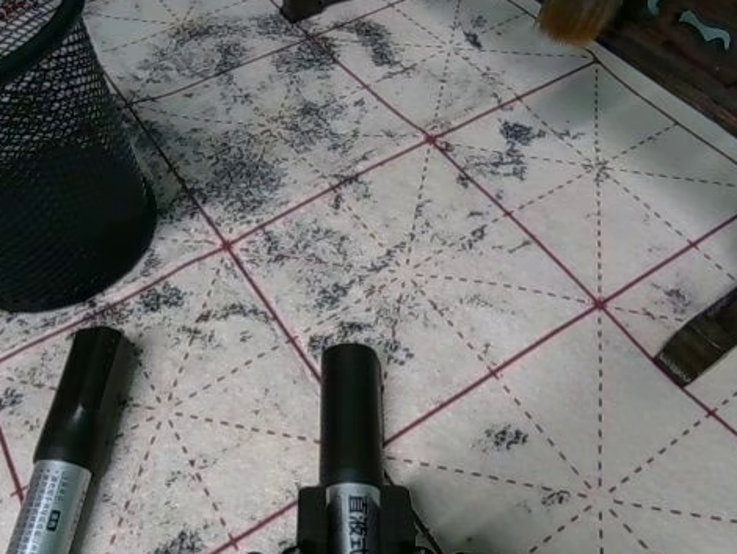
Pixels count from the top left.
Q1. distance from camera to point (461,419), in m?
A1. Its depth is about 0.199 m.

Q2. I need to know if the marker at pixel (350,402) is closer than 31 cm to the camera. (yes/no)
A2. yes

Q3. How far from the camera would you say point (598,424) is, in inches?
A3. Point (598,424) sits about 7.9 in away.

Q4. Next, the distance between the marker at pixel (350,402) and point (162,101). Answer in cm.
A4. approx 18.4 cm

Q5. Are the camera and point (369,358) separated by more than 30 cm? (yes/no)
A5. no

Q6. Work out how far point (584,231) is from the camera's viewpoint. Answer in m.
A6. 0.245 m or so.

